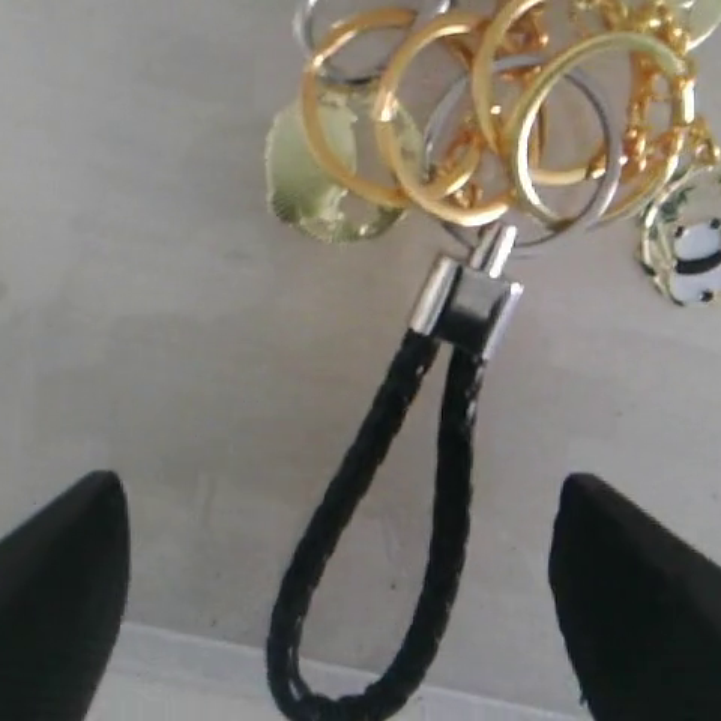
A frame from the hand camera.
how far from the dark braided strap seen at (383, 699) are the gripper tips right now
54 millimeters

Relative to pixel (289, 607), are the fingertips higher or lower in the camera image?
higher

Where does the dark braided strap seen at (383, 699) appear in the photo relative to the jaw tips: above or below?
below

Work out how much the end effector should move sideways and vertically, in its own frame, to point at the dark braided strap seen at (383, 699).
8 millimeters to the right and 51 millimeters down

